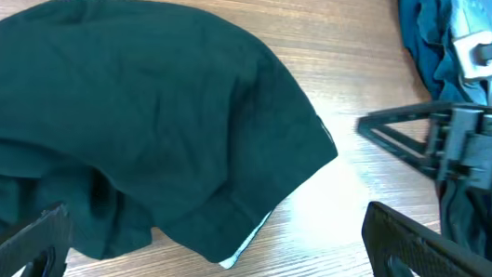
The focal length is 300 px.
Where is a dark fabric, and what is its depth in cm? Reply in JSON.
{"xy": [425, 6], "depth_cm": 53.0}
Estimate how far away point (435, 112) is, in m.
0.24
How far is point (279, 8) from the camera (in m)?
0.45
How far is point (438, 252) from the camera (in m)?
0.06
